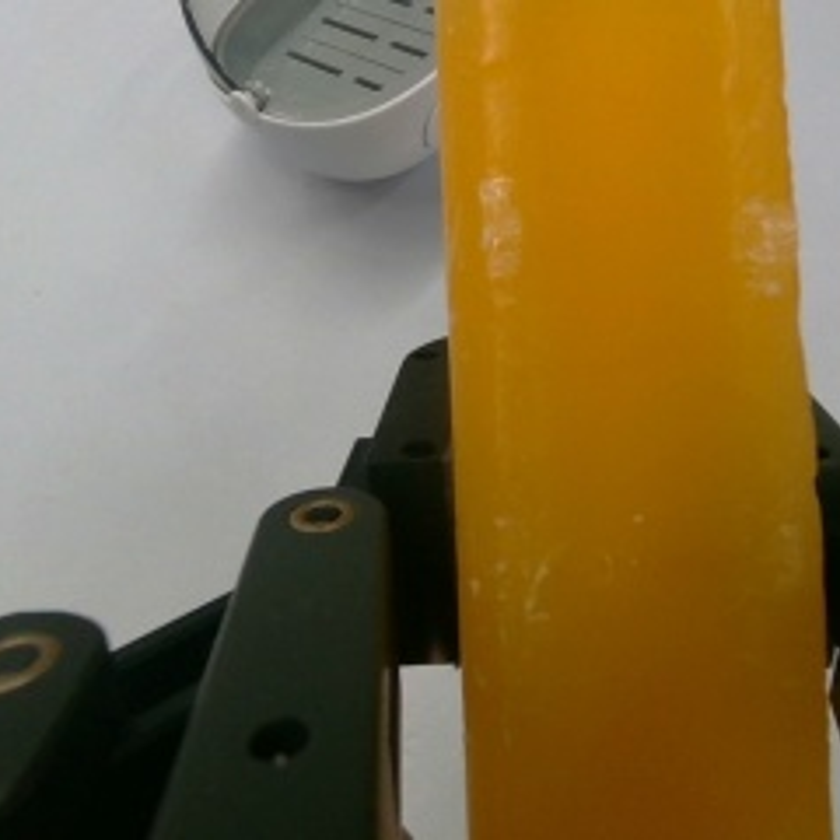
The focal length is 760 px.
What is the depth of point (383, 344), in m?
0.24
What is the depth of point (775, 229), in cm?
7.6
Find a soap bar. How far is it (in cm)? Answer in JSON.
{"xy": [642, 575], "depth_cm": 7.2}
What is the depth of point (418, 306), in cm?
24.1
